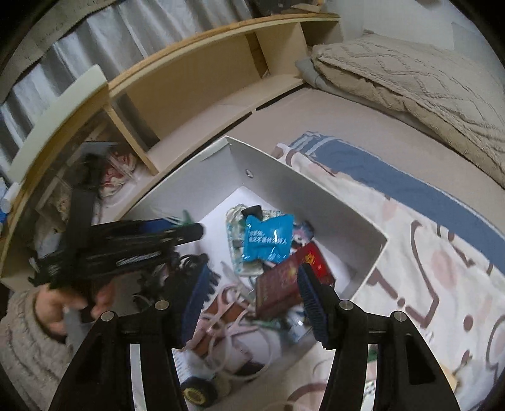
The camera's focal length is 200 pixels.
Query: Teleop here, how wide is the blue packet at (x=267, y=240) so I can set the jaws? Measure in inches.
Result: 2.4 in
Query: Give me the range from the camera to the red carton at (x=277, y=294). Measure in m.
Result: 0.188 m
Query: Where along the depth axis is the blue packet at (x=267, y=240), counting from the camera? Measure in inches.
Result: 9.6 in
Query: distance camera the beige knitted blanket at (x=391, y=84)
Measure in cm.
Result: 35.1 cm
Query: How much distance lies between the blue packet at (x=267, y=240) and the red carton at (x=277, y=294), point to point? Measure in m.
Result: 0.076 m
